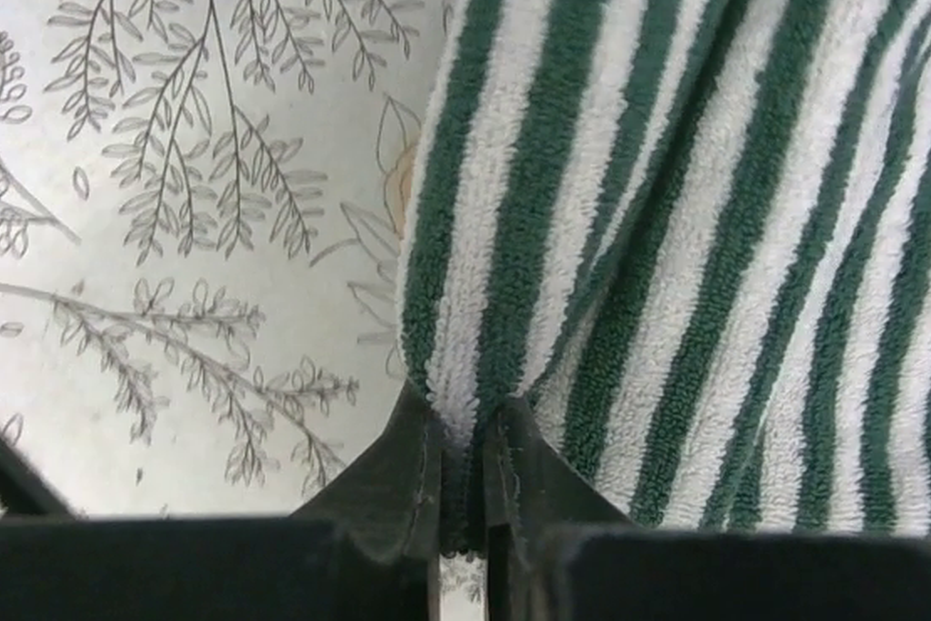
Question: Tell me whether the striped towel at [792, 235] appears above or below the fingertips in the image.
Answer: Above

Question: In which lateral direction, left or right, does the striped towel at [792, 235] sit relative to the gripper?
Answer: Right

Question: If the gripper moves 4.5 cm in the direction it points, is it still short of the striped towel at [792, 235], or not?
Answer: No

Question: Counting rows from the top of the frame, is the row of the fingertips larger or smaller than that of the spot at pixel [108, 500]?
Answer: Smaller

